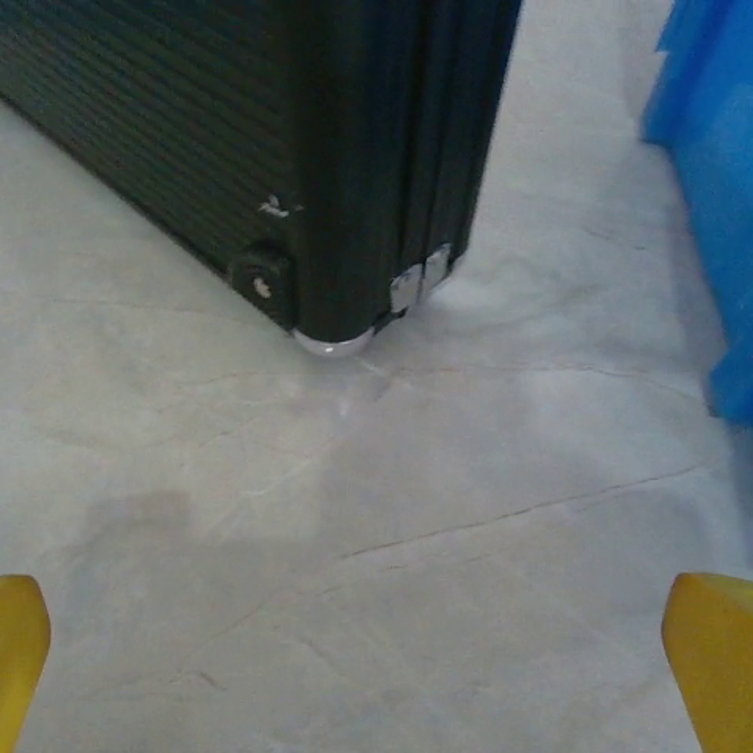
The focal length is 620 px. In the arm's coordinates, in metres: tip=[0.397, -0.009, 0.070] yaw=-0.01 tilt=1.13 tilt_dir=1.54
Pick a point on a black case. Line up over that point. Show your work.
Black case: at (247, 141)
Going straight down, the gripper lands at: (343, 689)
Offset right in the picture: about -0.023 m
Offset up in the picture: about 0.090 m
Picture right, in the arm's axes = (cos(yaw), sin(yaw)) = (cos(-0.01), sin(-0.01)) = (1.000, -0.010)
Picture up, in the arm's axes = (-sin(yaw), cos(yaw)) = (0.010, 1.000)
Move = offset right * picture right + offset up * picture up = -0.023 * (1.000, -0.010) + 0.090 * (0.010, 1.000) = (-0.022, 0.090) m
Target = tip + move = (0.397, -0.009) + (-0.022, 0.090) = (0.375, 0.081) m
Distance to move = sqrt((-0.022)^2 + 0.090^2) = 0.093 m
Lined up before moving (within 0.02 m)? 0.093 >= 0.02, so no
